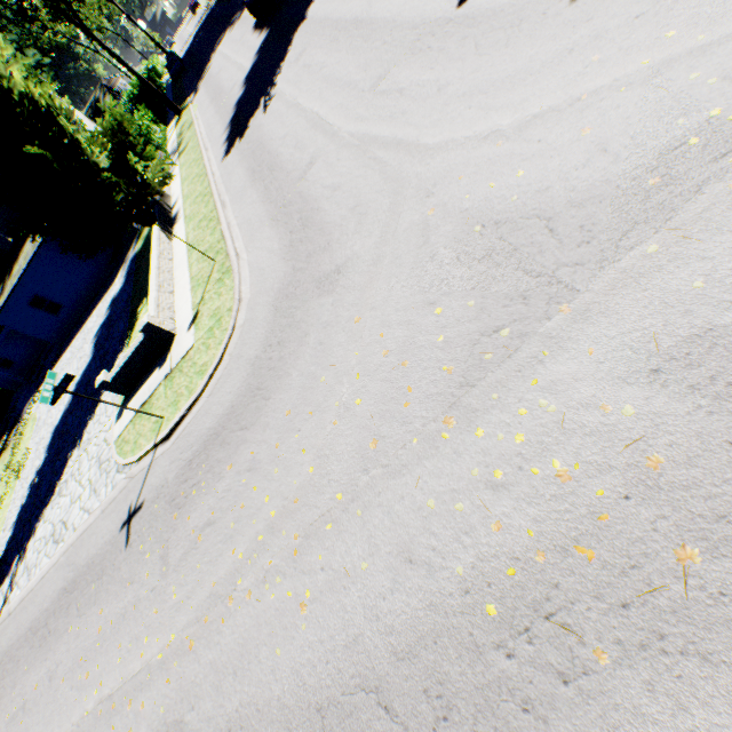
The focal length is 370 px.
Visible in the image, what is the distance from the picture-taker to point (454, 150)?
20.2 ft

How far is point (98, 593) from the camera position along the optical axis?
26.8 ft

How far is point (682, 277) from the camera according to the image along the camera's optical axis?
134 inches

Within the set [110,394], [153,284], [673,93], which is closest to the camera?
[673,93]

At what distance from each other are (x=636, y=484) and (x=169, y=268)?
15.1 m

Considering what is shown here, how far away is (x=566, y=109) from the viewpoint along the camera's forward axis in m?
4.97

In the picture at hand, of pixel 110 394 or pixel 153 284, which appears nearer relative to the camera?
pixel 153 284

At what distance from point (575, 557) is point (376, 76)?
1091 cm

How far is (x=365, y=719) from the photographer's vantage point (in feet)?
12.1

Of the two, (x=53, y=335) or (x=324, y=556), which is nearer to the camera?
(x=324, y=556)

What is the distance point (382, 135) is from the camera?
7.86 metres

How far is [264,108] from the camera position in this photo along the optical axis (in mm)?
14711

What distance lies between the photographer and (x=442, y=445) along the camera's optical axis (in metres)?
4.28

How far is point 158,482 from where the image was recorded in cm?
839

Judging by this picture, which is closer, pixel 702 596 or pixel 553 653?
pixel 702 596

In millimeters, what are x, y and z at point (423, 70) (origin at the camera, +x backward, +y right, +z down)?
(-7828, 1235, -6324)

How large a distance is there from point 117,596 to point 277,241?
339 inches

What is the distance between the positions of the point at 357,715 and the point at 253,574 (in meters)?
2.33

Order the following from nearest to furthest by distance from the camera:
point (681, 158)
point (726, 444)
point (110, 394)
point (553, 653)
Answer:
point (726, 444) → point (553, 653) → point (681, 158) → point (110, 394)

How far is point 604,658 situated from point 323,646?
2949 millimetres

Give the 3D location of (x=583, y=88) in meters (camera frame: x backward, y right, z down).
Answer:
(-4.92, 2.93, -3.73)

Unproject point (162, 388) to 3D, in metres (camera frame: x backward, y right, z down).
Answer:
(-10.10, -5.60, 0.62)

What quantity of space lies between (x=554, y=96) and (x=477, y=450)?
5.11 metres
